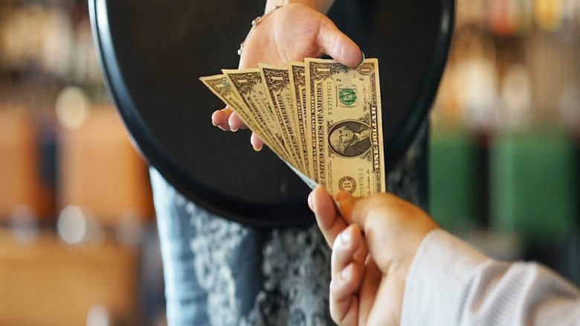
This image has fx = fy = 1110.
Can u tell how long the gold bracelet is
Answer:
Around 62 mm
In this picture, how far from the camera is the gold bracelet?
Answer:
Around 1021 mm
